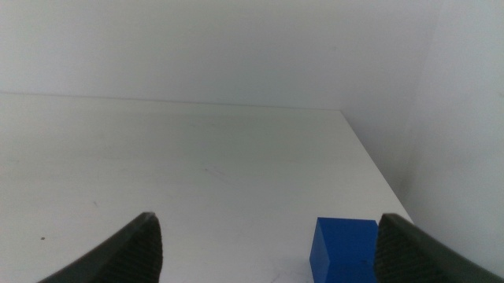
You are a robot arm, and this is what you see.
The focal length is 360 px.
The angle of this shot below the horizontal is 28 degrees.
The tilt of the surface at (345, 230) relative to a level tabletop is 4 degrees.
